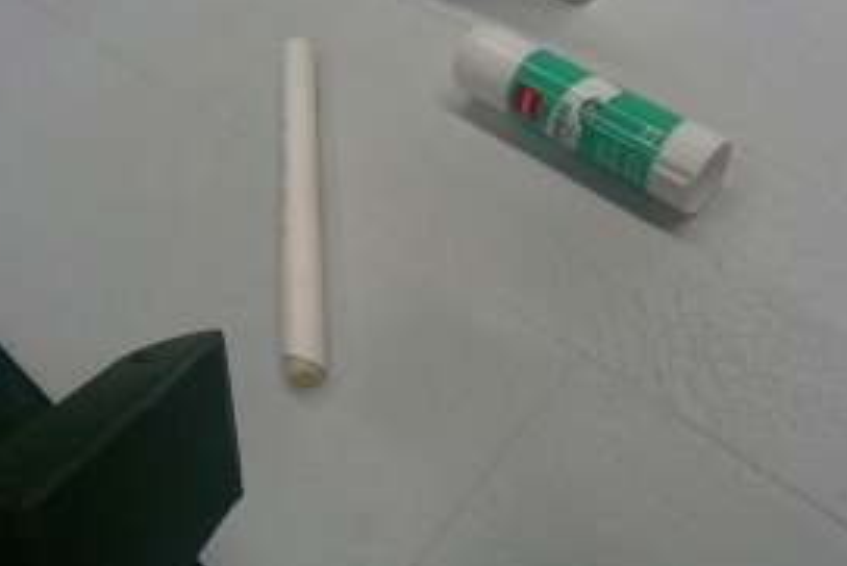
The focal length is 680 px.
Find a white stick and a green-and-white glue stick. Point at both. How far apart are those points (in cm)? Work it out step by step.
White stick: pixel (301, 201), depth: about 22.5 cm
Green-and-white glue stick: pixel (592, 123), depth: about 21.0 cm
Offset across the image: about 9.7 cm
Depth offset = 22.5 - 21.0 = 1.5 cm
Total distance = sqrt(offset across the image^2 + depth offset^2) = sqrt(9.7^2 + 1.5^2) = 9.8 cm
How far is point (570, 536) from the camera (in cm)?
17.3
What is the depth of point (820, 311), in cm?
19.4
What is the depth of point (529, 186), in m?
0.229
